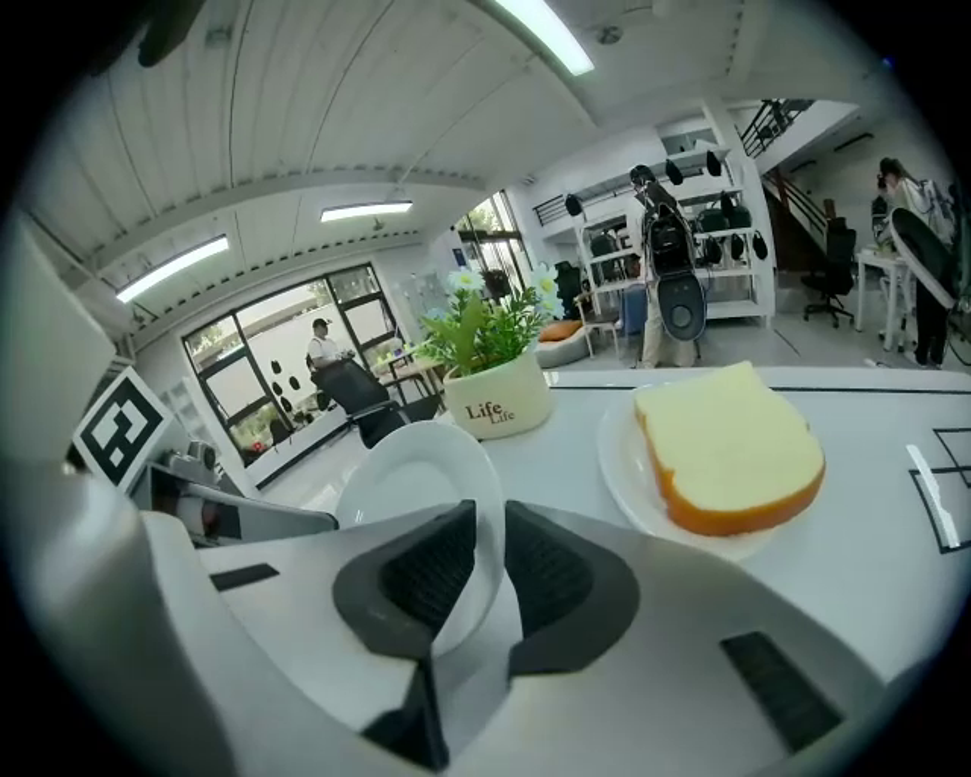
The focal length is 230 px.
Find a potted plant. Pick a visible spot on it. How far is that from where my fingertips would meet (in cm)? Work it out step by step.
Where the fingertips would meet: at (476, 498), depth ≈ 10.7 cm
Potted plant: at (496, 392), depth ≈ 23.2 cm
Ahead = object depth - fingertip depth = 23.2 - 10.7 = 12.5 cm
Right of the fingertips ≈ 1.3 cm
Down from the fingertips ≈ -5.2 cm
Total distance = √(ahead² + right² + down²) = √(12.5² + 1.3² + (-5.2)²) = 13.6 cm
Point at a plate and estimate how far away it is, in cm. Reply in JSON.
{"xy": [622, 446], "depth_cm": 15.9}
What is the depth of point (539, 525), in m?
0.08
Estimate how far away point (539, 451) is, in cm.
21.1
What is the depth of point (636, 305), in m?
1.66
